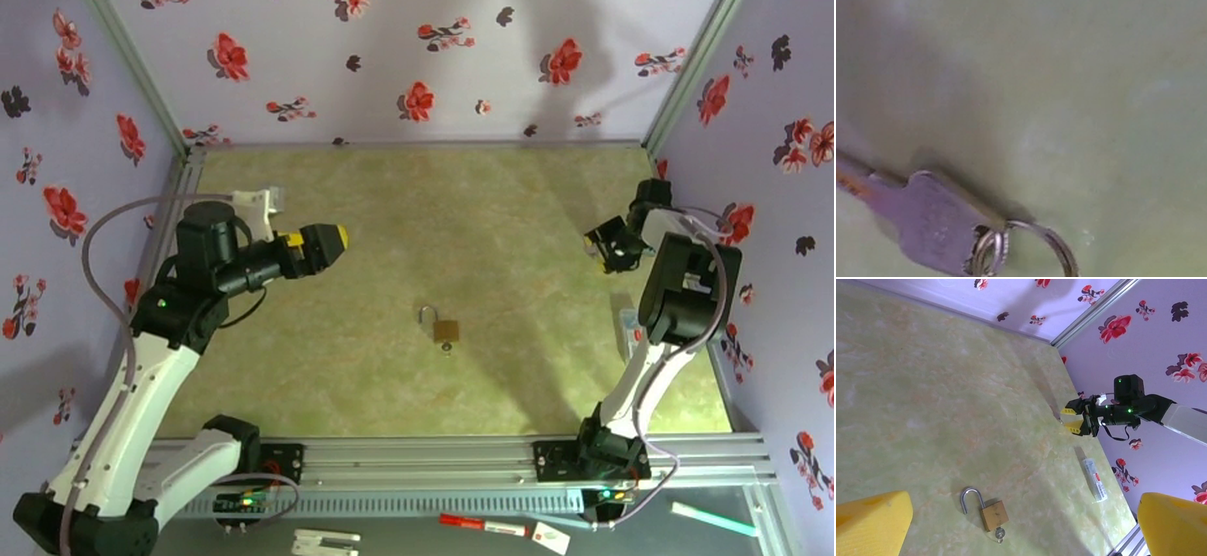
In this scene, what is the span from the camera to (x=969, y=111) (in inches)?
3.78

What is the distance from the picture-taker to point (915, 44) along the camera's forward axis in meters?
0.094

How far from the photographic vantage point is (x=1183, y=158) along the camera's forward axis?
0.087 metres

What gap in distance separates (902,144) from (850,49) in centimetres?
2.0

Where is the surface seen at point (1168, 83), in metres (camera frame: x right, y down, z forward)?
(0.021, -0.008, 0.083)

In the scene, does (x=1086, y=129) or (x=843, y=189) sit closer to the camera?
(x=1086, y=129)

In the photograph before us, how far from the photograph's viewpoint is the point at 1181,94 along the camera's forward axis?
0.083 meters

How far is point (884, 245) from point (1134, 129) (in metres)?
0.061

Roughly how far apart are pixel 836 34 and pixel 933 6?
0.86 inches

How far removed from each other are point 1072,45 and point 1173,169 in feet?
0.081

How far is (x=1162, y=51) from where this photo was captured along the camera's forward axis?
0.265 ft

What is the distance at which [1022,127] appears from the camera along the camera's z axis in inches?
3.69

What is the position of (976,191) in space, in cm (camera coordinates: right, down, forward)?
(-0.9, 1.0, 10.3)

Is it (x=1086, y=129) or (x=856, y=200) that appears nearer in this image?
(x=1086, y=129)

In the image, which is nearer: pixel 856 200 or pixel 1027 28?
pixel 1027 28

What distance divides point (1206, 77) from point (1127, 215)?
0.027 m

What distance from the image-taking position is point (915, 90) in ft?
0.322

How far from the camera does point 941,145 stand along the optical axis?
10.1 cm

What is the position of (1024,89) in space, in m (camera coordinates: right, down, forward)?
(0.000, -0.008, 0.091)

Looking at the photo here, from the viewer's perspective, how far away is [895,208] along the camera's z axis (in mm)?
112
